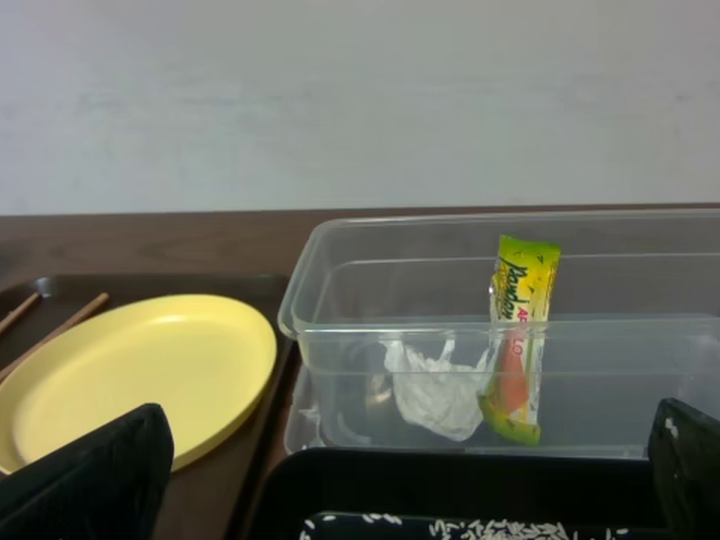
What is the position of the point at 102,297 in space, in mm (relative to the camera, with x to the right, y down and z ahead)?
(-237, 26, 470)

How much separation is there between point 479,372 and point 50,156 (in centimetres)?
63.5

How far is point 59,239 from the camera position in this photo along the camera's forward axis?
24.23 inches

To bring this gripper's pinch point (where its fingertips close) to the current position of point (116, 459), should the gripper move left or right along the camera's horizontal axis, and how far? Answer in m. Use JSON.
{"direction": "left", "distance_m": 0.049}

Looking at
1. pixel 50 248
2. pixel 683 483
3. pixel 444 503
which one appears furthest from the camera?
pixel 50 248

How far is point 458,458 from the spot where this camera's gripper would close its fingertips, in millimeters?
165

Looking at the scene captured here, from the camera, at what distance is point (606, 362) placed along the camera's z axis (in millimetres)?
235

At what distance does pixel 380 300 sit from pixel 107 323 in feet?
0.736

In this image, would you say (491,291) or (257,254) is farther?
(257,254)

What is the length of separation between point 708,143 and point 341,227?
471mm

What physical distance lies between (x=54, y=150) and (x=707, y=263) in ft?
2.369

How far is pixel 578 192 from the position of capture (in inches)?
22.71

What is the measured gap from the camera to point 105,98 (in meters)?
0.599

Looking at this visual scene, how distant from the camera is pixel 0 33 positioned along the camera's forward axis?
580mm

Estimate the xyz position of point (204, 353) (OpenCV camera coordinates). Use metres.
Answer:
(-0.119, 0.065, 0.388)

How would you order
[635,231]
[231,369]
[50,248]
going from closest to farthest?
1. [635,231]
2. [231,369]
3. [50,248]

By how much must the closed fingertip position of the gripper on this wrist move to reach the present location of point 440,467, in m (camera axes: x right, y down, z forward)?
(0.033, 0.066, 0.151)

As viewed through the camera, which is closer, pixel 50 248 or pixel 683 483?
pixel 683 483

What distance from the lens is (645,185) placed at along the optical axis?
561mm

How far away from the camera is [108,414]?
34.2cm

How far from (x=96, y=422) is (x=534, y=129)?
0.506 metres

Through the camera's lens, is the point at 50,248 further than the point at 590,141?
Yes

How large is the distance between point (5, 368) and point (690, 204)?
2.356 feet

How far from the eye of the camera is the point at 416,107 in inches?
21.83

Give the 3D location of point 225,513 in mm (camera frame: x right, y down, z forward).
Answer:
(-72, 133, 271)

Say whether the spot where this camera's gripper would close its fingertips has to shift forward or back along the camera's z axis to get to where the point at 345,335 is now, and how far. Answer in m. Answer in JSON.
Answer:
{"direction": "forward", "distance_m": 0.149}

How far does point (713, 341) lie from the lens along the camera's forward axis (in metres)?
0.219
